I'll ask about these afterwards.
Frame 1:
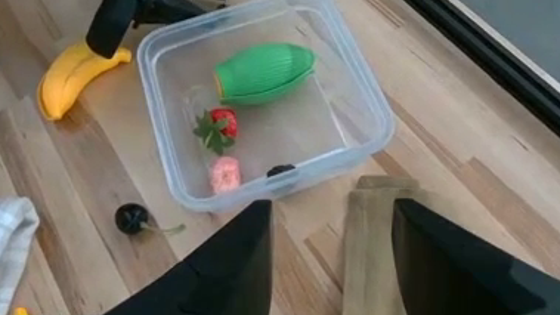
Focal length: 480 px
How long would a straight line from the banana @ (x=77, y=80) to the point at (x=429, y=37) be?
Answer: That's roughly 0.337 metres.
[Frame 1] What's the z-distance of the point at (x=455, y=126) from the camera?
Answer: Around 0.415 metres.
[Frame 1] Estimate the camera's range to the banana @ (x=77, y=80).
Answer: Roughly 0.446 metres from the viewpoint.
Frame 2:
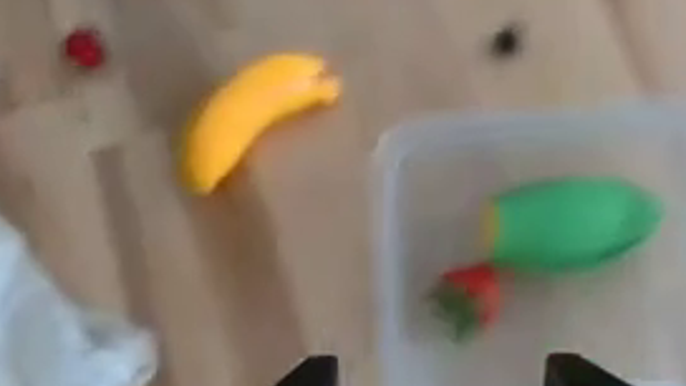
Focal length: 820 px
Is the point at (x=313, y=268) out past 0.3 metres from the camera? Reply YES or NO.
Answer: YES
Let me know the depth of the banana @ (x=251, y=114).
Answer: I'd estimate 0.446 metres.
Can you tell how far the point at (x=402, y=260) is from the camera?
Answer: The camera is 0.436 metres from the point at (x=402, y=260).
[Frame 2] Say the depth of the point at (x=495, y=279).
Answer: I'd estimate 0.401 metres.
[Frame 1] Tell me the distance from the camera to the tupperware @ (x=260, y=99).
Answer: Around 0.411 metres.
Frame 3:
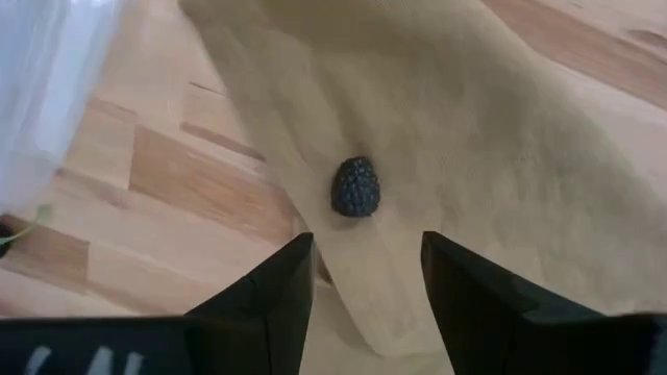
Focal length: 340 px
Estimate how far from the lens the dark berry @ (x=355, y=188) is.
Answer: 0.151 metres.
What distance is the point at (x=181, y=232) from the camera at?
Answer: 0.186 metres or so.
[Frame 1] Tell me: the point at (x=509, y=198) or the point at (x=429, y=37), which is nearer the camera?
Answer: I'd say the point at (x=509, y=198).
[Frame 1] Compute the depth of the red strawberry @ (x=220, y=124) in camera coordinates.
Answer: That's 0.396 metres.
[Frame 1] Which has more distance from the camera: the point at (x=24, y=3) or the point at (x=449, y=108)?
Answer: The point at (x=24, y=3) is further.
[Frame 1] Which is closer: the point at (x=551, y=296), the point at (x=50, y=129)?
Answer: The point at (x=551, y=296).
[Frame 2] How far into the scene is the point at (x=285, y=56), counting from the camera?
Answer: The camera is 0.452 metres from the point at (x=285, y=56).
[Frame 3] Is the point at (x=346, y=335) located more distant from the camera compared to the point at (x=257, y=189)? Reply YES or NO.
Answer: YES
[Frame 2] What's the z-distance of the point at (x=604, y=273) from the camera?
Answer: The camera is 0.425 metres from the point at (x=604, y=273).
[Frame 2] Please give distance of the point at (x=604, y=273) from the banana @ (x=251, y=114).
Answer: They're about 0.206 metres apart.
